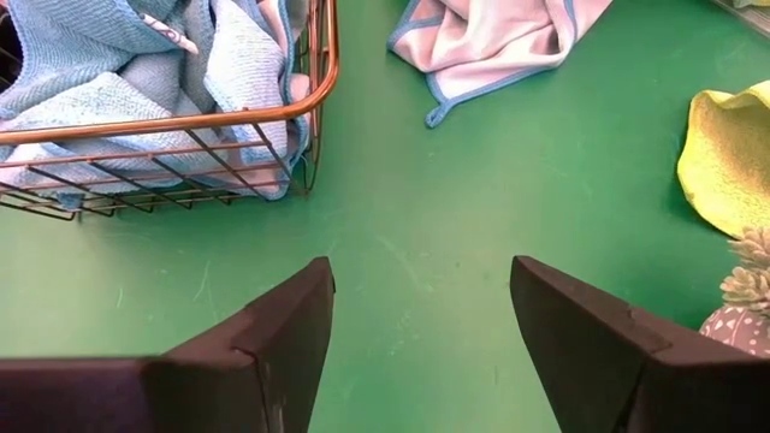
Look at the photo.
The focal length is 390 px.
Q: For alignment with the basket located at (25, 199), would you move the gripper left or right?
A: Left, as far as I can tell.
